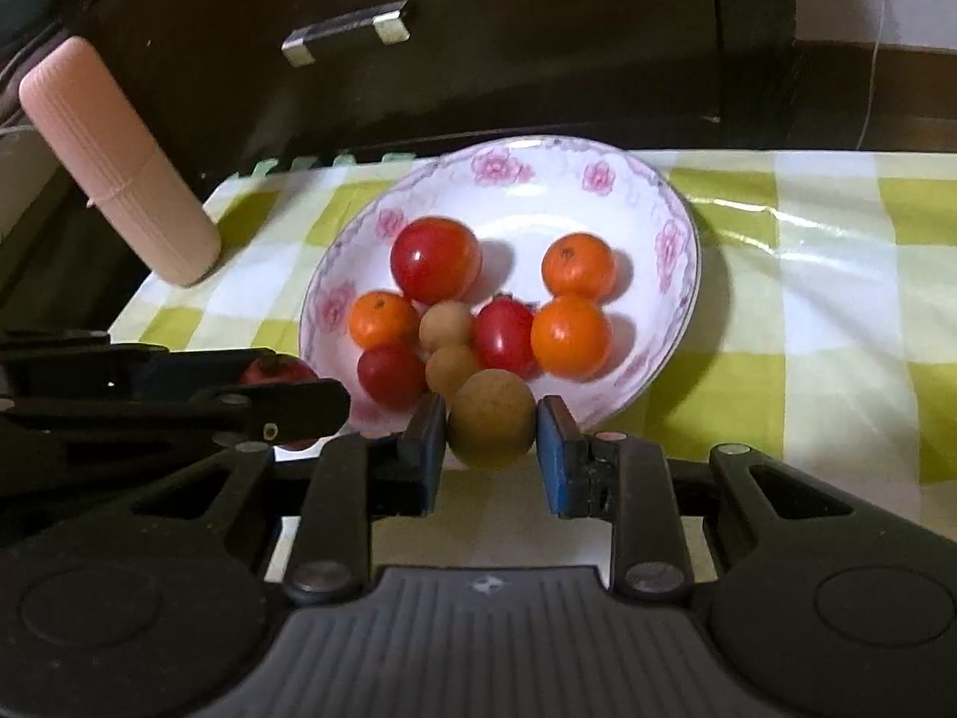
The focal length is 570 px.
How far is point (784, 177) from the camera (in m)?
0.260
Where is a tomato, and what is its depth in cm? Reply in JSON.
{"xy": [437, 254], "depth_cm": 25.4}
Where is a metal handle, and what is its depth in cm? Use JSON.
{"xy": [352, 31], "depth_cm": 32.5}
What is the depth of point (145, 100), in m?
0.425
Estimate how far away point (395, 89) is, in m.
0.378
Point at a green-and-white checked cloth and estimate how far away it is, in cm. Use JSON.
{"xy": [882, 333], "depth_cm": 19.5}
